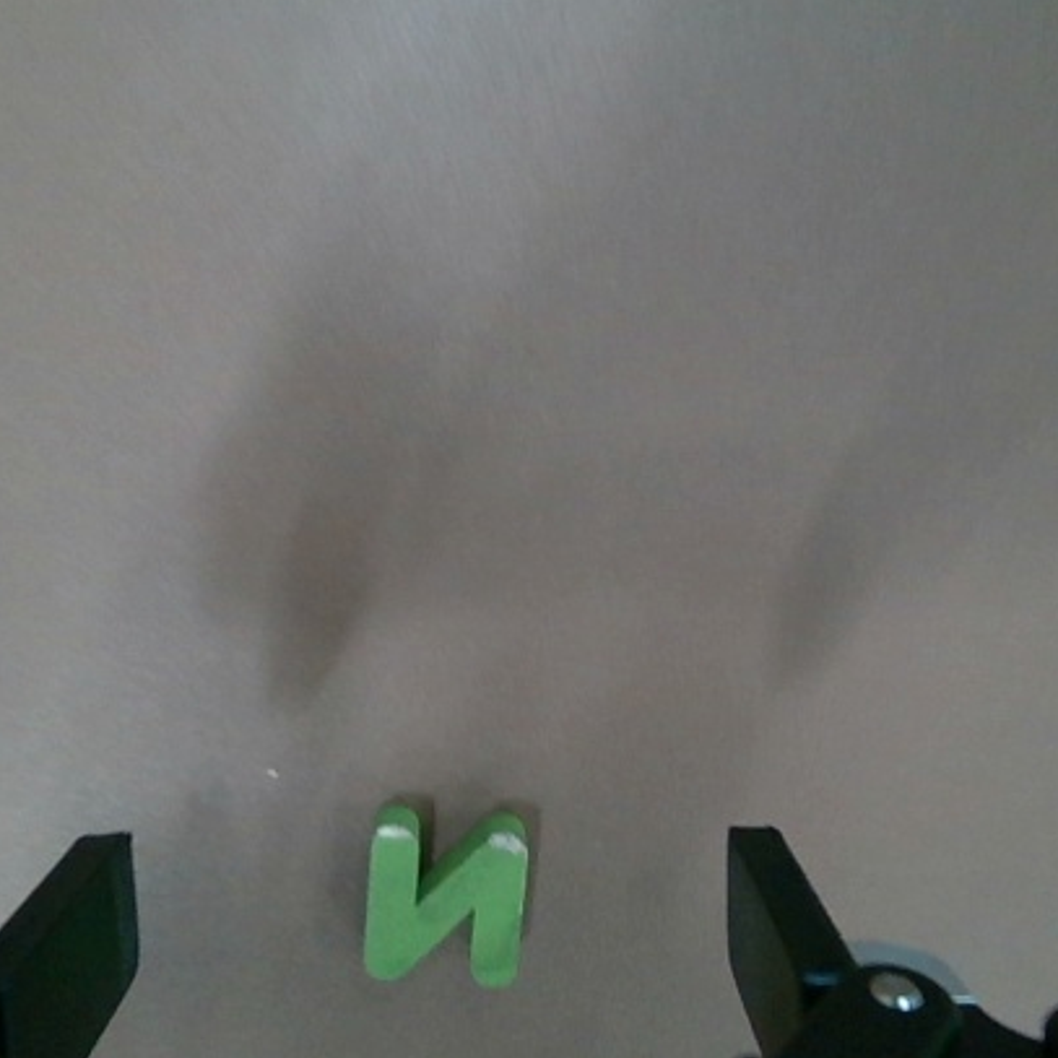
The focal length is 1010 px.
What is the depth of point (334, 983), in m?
0.203
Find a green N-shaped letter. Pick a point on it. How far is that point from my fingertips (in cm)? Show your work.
Where the fingertips would meet: pixel (430, 848), depth ≈ 16.4 cm
Green N-shaped letter: pixel (443, 892), depth ≈ 19.2 cm
Ahead = object depth - fingertip depth = 19.2 - 16.4 = 2.8 cm
Right of the fingertips ≈ 0.1 cm
Down from the fingertips ≈ 1.9 cm
Distance = sqrt(ahead^2 + right^2 + down^2) = sqrt(2.8^2 + 0.1^2 + 1.9^2) = 3.4 cm
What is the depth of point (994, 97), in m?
0.177
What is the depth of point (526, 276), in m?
0.180
